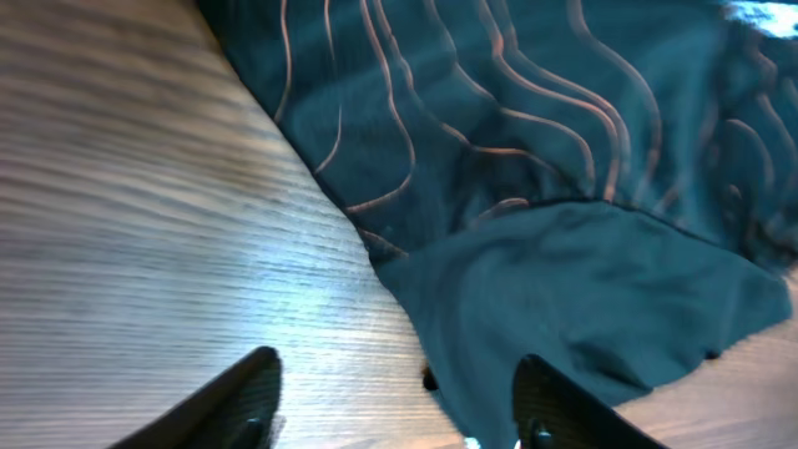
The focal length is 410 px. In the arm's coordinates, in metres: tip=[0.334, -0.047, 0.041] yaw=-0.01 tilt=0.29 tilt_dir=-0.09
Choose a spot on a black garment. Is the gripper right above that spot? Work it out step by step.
Black garment: at (544, 141)
Where the gripper would land: (354, 256)
Gap right in the picture ~ 0.068 m
Gap up in the picture ~ 0.035 m
Picture right, in the arm's axes = (cos(yaw), sin(yaw)) = (cos(-0.01), sin(-0.01)) = (1.000, -0.010)
Picture up, in the arm's axes = (-sin(yaw), cos(yaw)) = (0.010, 1.000)
Move = gap right * picture right + gap up * picture up = 0.068 * (1.000, -0.010) + 0.035 * (0.010, 1.000) = (0.068, 0.034) m
Goal = tip + move = (0.334, -0.047) + (0.068, 0.034) = (0.402, -0.013) m
Distance to move = sqrt(0.068**2 + 0.034**2) = 0.076 m
Lined up (within 0.02 m)? 0.076 >= 0.02, so no
